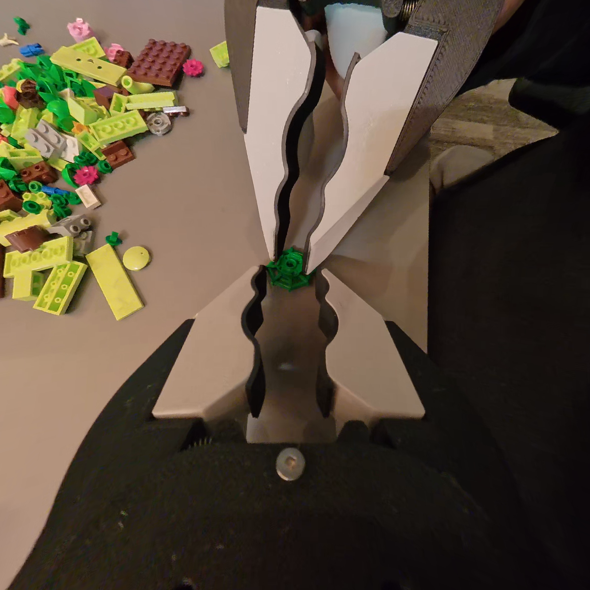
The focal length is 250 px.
The distance between the lens and the spot at (357, 135) is 9.8 cm.
From where the picture was taken, the spot at (92, 358) is about 14.3 cm away.
The range from the camera to the spot at (184, 388) is 6.9 cm.
distance from the spot at (476, 109) to the spot at (205, 583) is roughly 156.9 cm
The 3D distance between the spot at (92, 358) and the spot at (357, 135) comes to 17.9 cm.
